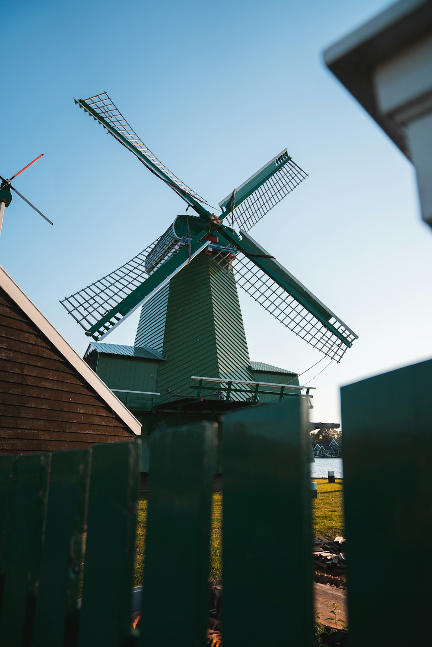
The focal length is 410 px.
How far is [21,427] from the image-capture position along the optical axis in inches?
205

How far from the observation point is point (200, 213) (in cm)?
1486

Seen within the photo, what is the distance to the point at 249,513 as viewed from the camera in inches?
30.0

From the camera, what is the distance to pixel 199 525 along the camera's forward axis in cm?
80

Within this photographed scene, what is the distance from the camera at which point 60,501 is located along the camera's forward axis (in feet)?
3.94

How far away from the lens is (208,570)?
79 centimetres

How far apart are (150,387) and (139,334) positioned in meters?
3.33

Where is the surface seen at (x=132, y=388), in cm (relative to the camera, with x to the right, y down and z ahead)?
(-256, 200, 1255)

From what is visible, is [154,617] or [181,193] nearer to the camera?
[154,617]

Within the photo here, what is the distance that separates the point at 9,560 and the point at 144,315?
1430 centimetres

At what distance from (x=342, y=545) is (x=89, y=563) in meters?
4.36

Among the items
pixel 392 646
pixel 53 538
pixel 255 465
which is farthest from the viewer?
pixel 53 538

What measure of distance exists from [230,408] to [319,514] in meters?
5.53

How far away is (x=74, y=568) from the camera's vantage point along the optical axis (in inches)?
43.3

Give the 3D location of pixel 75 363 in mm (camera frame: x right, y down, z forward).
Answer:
(-1977, 564, 5793)

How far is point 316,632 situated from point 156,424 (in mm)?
10531

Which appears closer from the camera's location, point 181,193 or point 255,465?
point 255,465

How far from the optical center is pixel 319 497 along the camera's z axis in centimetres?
1008

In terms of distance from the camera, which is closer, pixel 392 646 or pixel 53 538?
pixel 392 646

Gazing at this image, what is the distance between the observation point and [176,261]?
1353cm

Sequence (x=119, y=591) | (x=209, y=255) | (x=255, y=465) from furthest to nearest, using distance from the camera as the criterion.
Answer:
(x=209, y=255), (x=119, y=591), (x=255, y=465)

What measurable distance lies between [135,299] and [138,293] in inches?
10.8

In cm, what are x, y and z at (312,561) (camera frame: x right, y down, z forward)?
(16, 40, 68)
